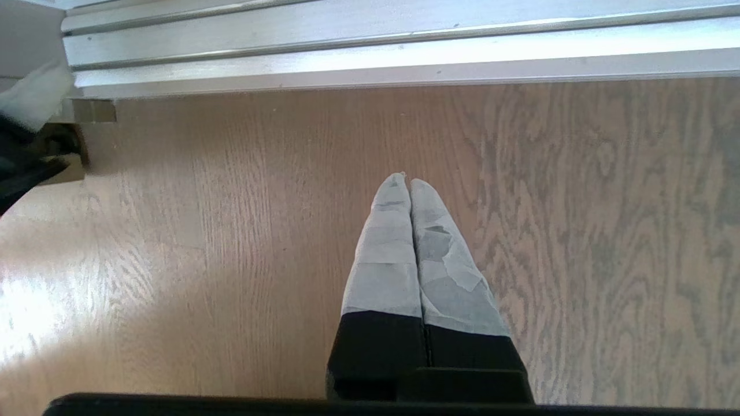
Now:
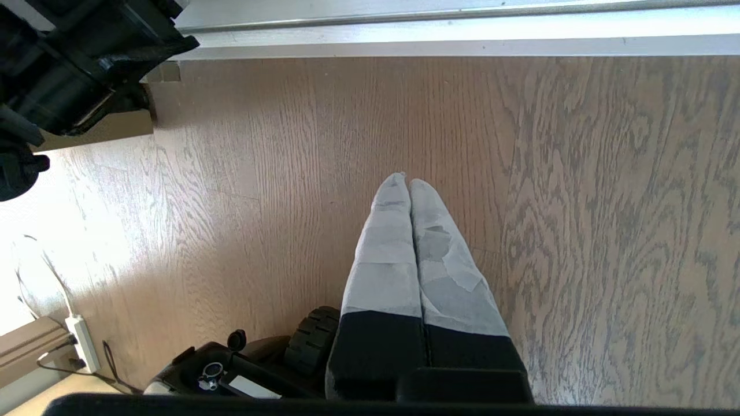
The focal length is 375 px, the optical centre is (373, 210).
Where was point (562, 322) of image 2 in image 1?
[544, 371]
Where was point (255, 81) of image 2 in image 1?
[198, 119]
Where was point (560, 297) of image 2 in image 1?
[539, 342]
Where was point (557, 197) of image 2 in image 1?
[526, 231]
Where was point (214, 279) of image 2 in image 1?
[152, 343]
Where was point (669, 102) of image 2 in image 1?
[631, 127]
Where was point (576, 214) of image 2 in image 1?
[548, 249]
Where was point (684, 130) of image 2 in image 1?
[650, 155]
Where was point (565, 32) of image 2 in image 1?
[522, 52]
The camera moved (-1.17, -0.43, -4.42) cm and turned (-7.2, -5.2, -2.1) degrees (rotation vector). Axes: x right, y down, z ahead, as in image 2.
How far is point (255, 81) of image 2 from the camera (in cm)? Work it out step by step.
Match in image 1: (198, 119)
Lens distortion: small
Corrected for the turn = (198, 119) rotated by (7.2, 5.2, 2.1) degrees = (236, 66)
Shift in x = 236 − 255 = -19 px
Pixels from centre = 236 − 373 = -137 px
Depth = (focal length × move right − pixels from centre × move ahead) / shift = (375 × (-1.17) − (-137) × (-4.42)) / (-19) = (-438.75 − 605.54) / (-19) = -1044.29 / (-19) = 55.0 cm
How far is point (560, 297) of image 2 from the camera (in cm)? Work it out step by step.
Match in image 1: (539, 342)
Lens distortion: small
Corrected for the turn = (539, 342) rotated by (7.2, 5.2, 2.1) degrees = (570, 302)
Shift in x = 570 − 560 = 10 px
Pixels from centre = 570 − 373 = 197 px
Depth = (focal length × move right − pixels from centre × move ahead) / shift = (375 × (-1.17) − 197 × (-4.42)) / 10 = (-438.75 − (-870.74)) / 10 = 431.99 / 10 = 43.2 cm
